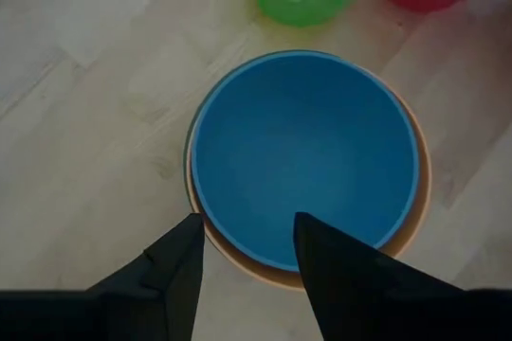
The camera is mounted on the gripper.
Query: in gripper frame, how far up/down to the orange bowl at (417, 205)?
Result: 36 millimeters down.
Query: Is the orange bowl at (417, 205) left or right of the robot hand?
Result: Right.
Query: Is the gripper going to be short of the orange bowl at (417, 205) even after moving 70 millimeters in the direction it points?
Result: Yes.
